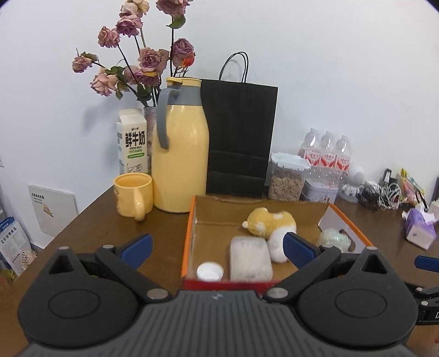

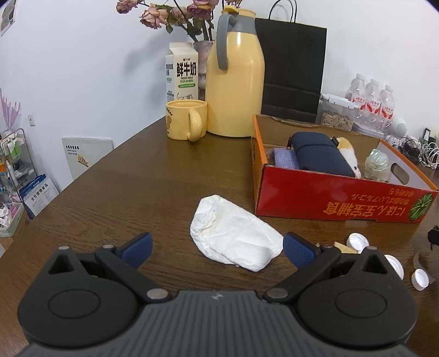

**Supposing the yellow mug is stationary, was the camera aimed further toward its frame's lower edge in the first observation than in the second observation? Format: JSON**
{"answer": "no"}

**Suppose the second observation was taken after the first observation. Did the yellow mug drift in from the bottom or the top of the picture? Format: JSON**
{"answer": "the bottom"}

